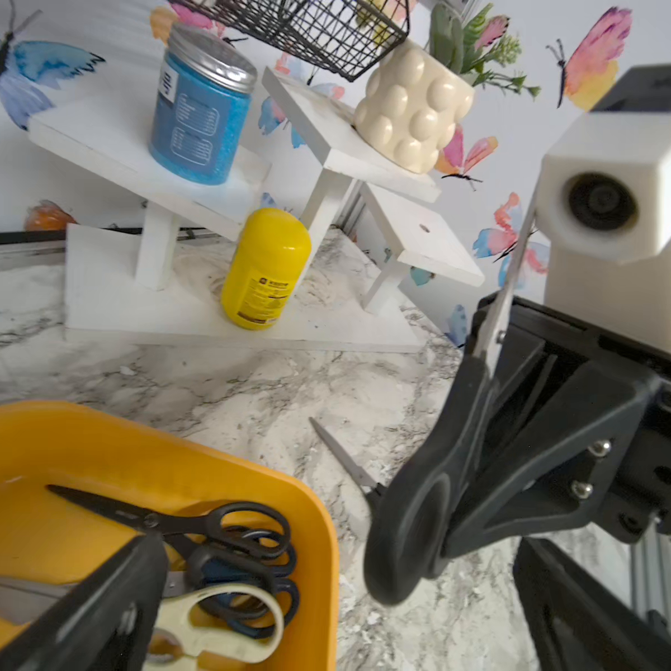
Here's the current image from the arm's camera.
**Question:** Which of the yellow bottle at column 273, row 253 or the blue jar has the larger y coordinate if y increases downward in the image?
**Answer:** The yellow bottle.

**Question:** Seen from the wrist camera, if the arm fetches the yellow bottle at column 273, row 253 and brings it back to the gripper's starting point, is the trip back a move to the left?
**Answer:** No.

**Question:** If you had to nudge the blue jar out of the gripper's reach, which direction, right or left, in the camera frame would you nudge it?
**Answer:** Left.

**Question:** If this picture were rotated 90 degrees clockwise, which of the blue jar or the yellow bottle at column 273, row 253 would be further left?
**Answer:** The yellow bottle.

